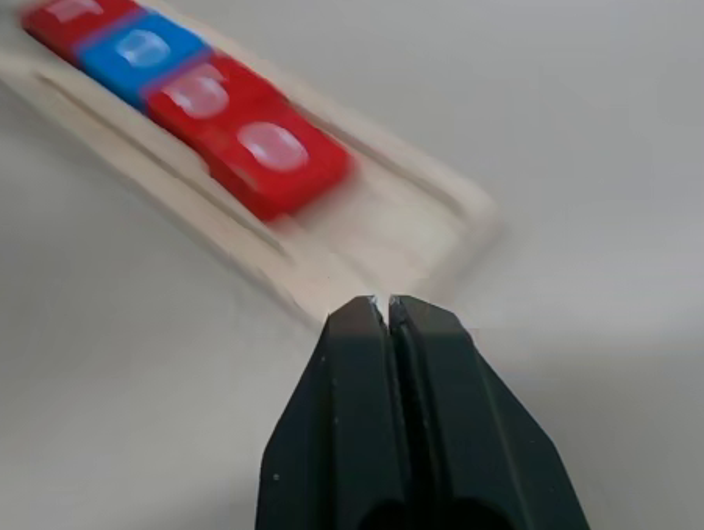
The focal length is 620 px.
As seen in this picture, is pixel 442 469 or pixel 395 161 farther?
pixel 395 161

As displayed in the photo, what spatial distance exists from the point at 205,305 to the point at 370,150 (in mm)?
66

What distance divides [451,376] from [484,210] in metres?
0.101

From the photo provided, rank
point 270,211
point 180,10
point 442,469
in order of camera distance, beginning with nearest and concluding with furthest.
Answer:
point 442,469, point 270,211, point 180,10

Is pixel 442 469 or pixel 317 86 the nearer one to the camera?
pixel 442 469

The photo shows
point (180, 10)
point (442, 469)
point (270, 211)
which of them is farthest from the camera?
point (180, 10)

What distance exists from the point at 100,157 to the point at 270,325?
76mm

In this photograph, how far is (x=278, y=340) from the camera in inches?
5.64

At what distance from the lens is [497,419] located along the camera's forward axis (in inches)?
2.63

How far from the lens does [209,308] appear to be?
147mm

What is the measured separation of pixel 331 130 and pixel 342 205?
30mm

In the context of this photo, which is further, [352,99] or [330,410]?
[352,99]

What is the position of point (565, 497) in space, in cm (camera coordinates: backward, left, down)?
(-6.3, -2.2, 2.4)

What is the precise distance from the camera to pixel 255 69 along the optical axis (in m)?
0.196

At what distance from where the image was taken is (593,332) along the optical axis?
0.472 feet

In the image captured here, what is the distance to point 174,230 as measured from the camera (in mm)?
160

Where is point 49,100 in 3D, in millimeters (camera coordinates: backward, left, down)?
(-187, 96, -52)

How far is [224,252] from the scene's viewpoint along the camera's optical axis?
0.512 ft

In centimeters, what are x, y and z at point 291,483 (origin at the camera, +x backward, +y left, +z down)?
(-6.2, 0.6, 2.2)

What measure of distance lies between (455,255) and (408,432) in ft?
0.299

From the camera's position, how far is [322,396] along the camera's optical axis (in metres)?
0.071

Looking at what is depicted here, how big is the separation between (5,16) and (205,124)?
10.3cm

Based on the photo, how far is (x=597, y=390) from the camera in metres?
0.136
